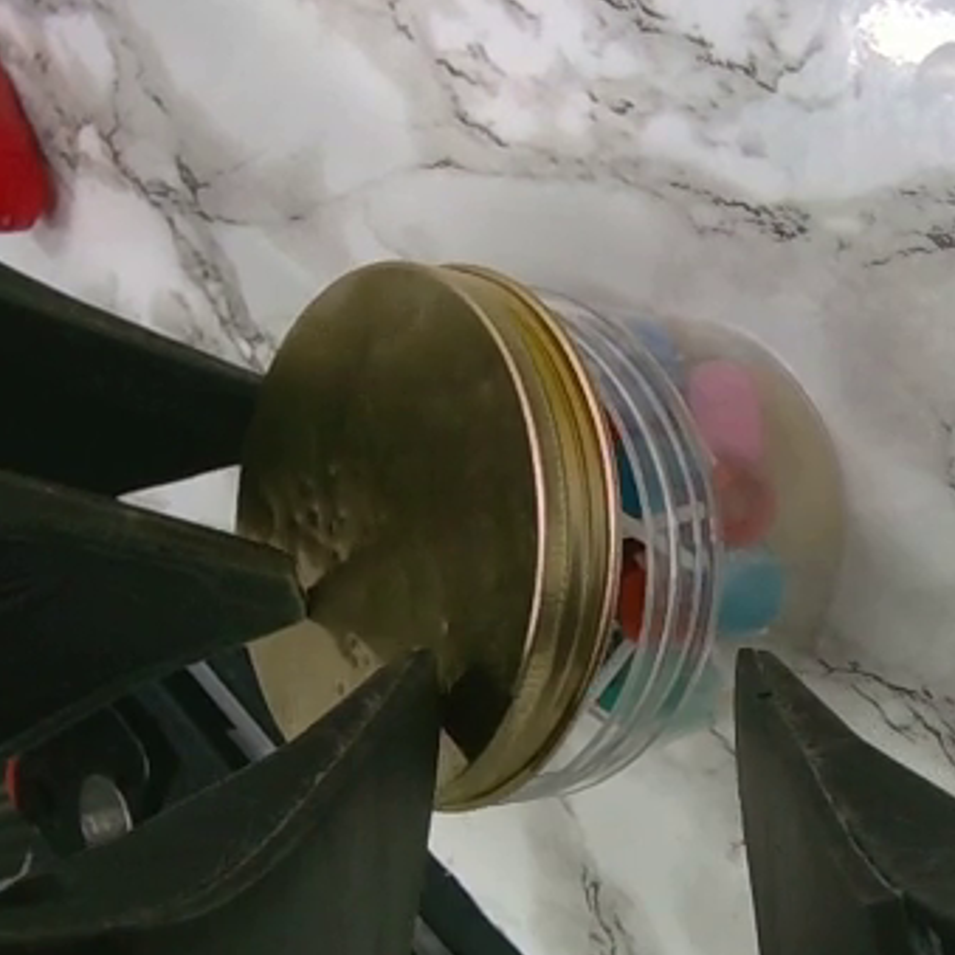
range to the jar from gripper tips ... 2.5 cm
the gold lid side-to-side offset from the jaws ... 2.2 cm left
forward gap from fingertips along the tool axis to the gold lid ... 2.6 cm
